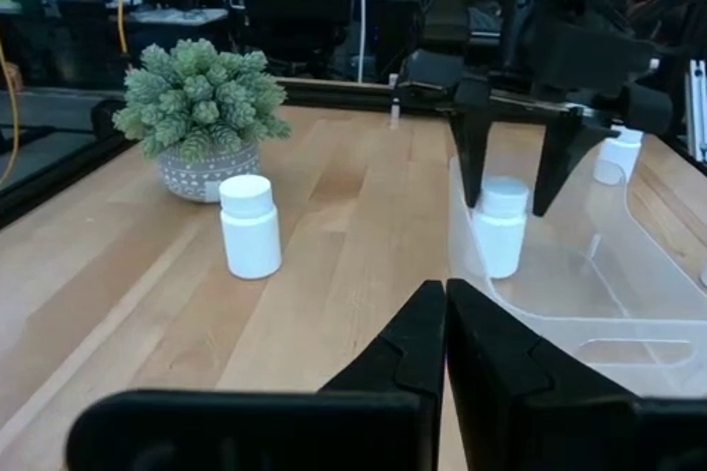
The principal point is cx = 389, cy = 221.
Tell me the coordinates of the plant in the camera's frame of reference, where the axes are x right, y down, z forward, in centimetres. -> (-15.7, -10.5, 38.8)
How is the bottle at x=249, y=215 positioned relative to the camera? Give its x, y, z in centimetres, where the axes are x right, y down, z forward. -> (-10.1, -0.4, 32.9)
